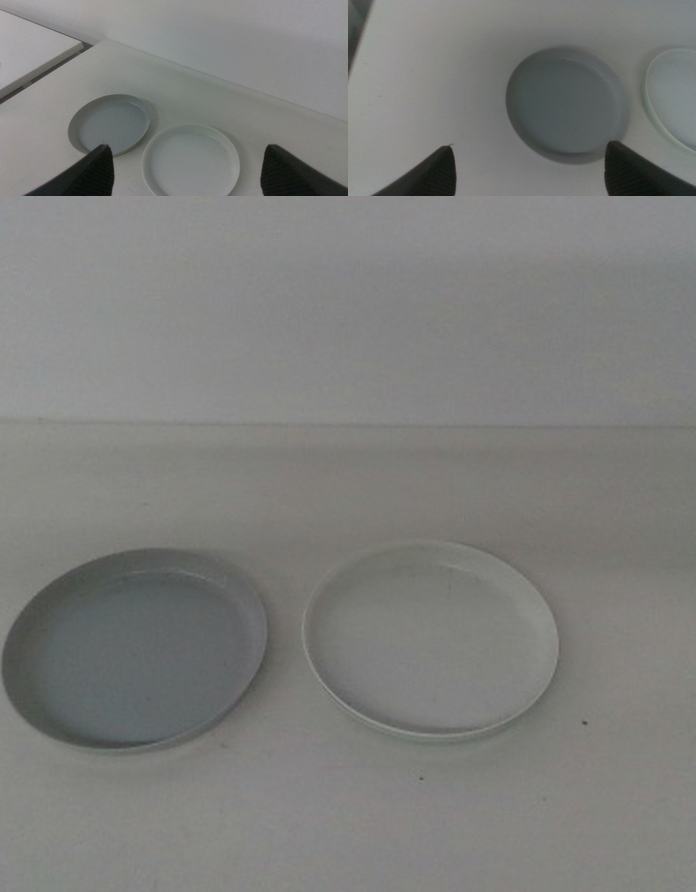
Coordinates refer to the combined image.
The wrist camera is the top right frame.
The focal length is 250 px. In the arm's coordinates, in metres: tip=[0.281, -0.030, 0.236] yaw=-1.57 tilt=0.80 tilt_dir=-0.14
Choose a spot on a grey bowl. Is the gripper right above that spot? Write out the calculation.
Grey bowl: at (566, 103)
Spot straight below the gripper: (506, 189)
Gap right in the image: about 0.092 m
Gap up in the image: about 0.120 m
Image right, in the arm's axes = (cos(yaw), sin(yaw)) = (cos(-1.57), sin(-1.57)) = (0.001, -1.000)
Image up, in the arm's axes = (-sin(yaw), cos(yaw)) = (1.000, 0.001)
Move = gap right * image right + gap up * image up = 0.092 * (0.001, -1.000) + 0.120 * (1.000, 0.001) = (0.120, -0.092) m
New position = tip + move = (0.281, -0.030) + (0.120, -0.092) = (0.401, -0.122) m
Length of the move = sqrt(0.120^2 + (-0.092)^2) = 0.151 m
Lined up (within 0.02 m)? 0.151 >= 0.02, so no
